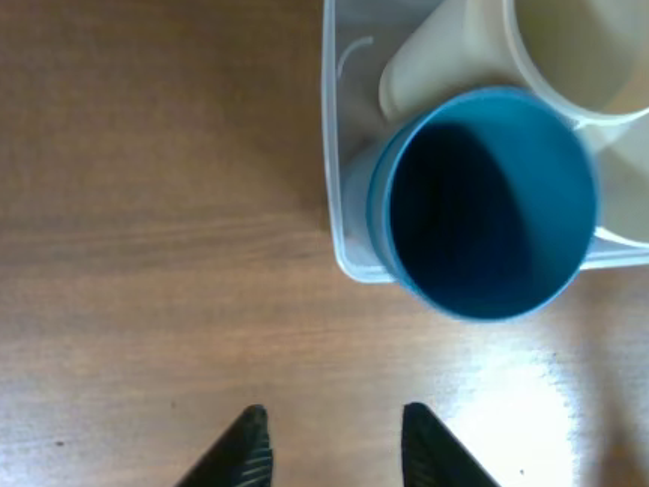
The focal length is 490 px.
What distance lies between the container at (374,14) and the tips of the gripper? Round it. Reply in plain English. The container at (374,14) is located 34cm from the end effector's fingertips.
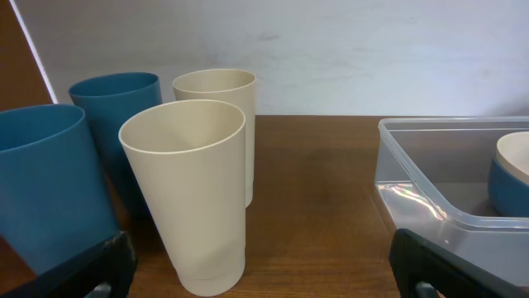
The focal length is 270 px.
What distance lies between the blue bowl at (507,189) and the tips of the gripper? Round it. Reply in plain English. The blue bowl at (507,189) is located 34cm from the end effector's fingertips.
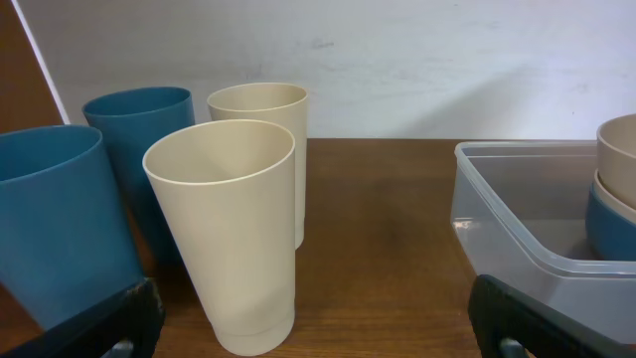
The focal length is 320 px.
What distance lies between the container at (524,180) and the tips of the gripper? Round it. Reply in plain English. The container at (524,180) is located 37cm from the end effector's fingertips.
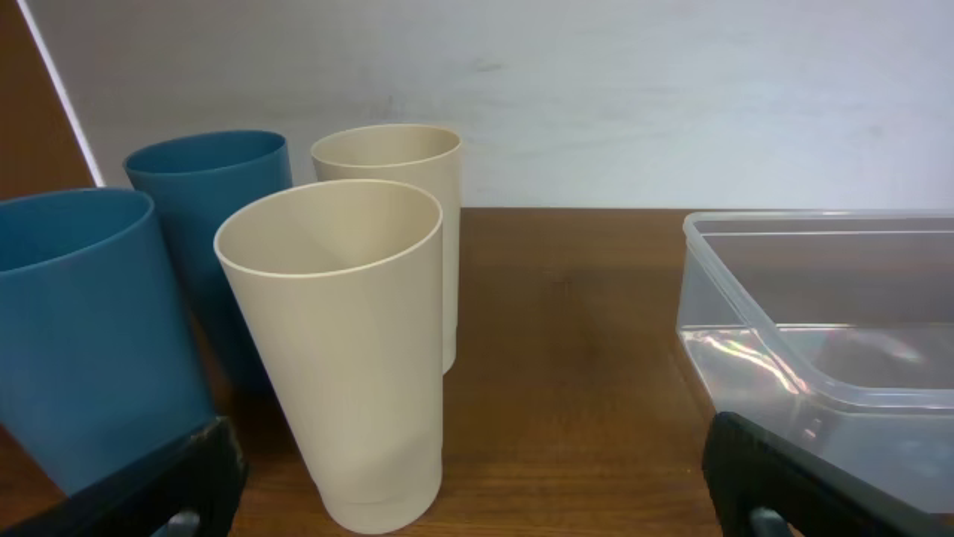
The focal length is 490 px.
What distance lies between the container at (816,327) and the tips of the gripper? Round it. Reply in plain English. The container at (816,327) is located 41cm from the end effector's fingertips.
